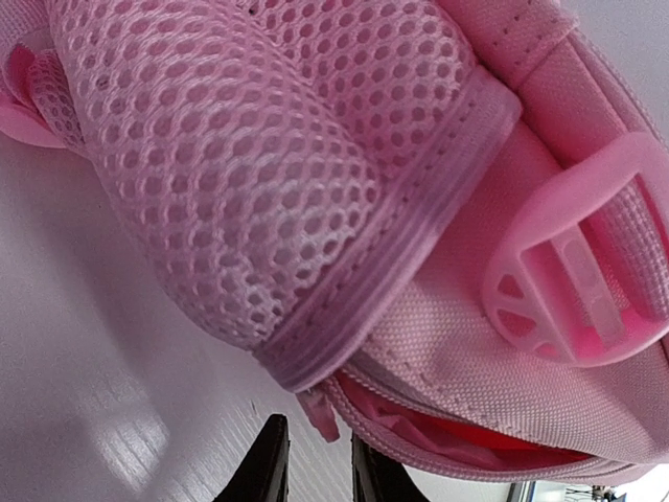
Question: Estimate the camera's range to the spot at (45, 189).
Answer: 8.8 cm

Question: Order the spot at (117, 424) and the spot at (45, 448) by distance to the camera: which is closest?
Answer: The spot at (45, 448)

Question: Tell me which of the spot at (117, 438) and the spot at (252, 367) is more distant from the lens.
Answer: The spot at (252, 367)

